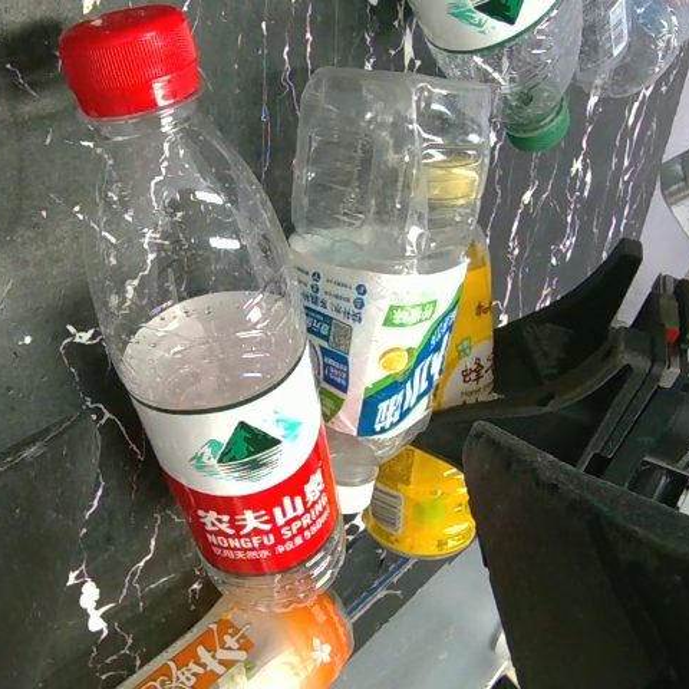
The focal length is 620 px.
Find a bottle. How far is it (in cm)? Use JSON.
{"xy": [187, 261], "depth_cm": 15.9}
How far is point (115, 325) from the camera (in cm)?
17.3
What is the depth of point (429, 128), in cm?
20.9
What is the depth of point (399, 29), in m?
0.271
